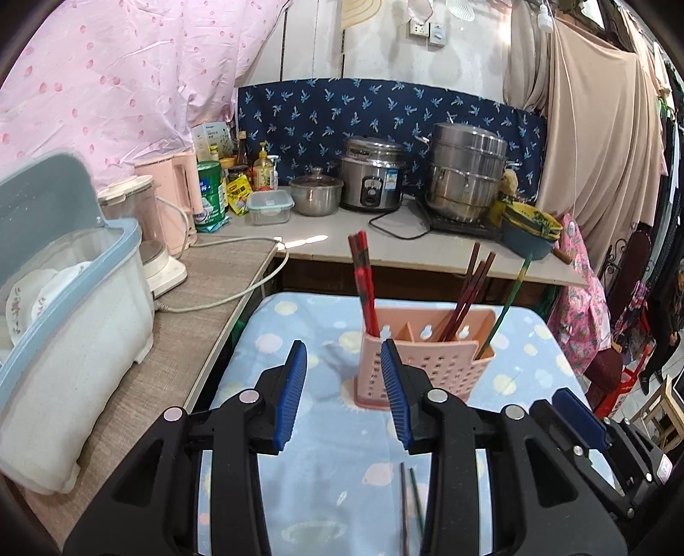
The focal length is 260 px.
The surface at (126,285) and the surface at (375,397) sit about 14 inches from each other.
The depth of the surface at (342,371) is 16 inches.
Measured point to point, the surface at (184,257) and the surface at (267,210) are 12 inches apart.
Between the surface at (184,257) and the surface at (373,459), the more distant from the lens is the surface at (184,257).
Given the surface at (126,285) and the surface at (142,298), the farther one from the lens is the surface at (142,298).
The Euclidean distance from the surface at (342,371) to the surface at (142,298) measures 13 inches.
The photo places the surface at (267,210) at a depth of 30 inches.
